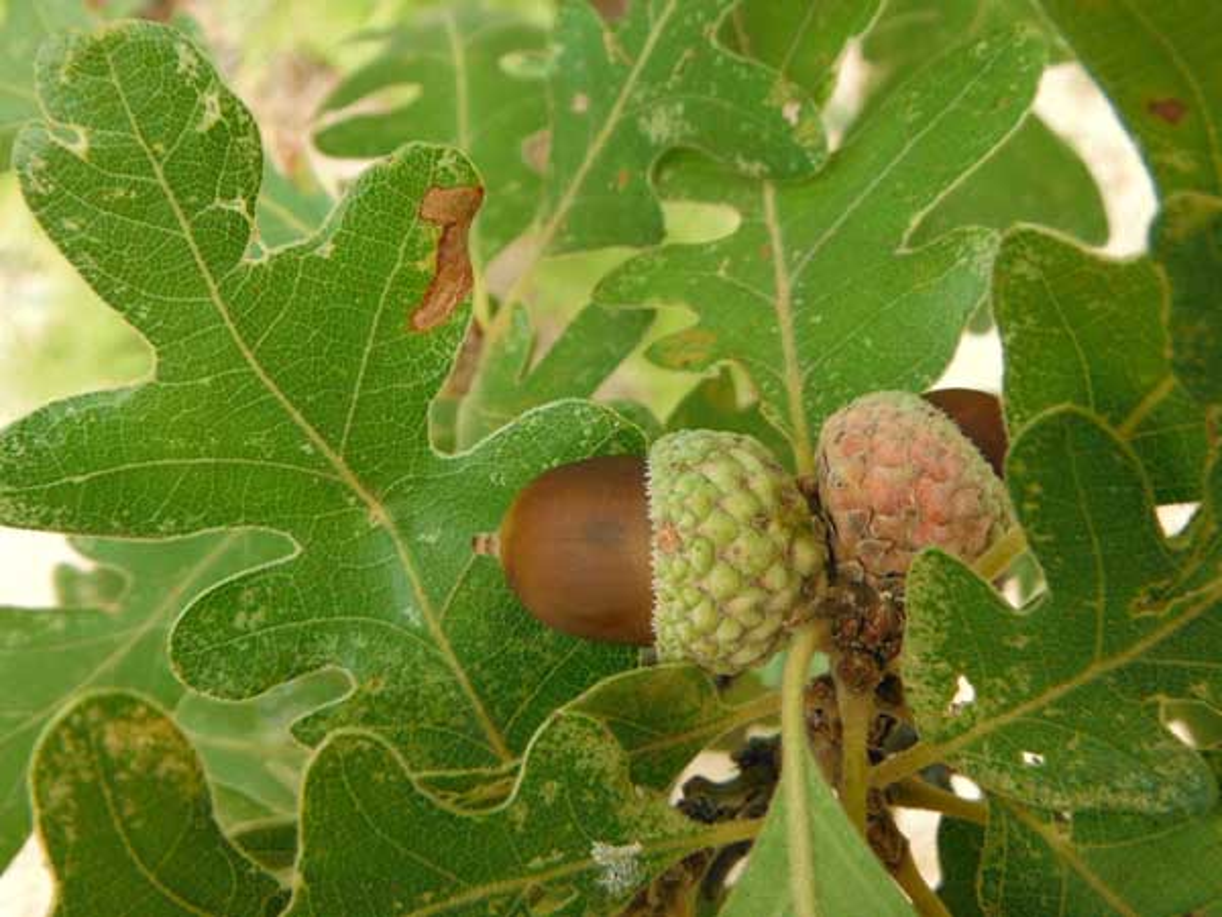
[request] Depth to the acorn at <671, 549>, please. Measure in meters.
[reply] 0.183
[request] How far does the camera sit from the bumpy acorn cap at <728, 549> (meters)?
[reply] 0.184
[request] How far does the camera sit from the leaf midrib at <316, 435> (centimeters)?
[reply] 18.7
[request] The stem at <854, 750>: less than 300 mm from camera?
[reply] Yes
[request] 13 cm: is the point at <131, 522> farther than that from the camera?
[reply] Yes
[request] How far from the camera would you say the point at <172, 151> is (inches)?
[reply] 6.9
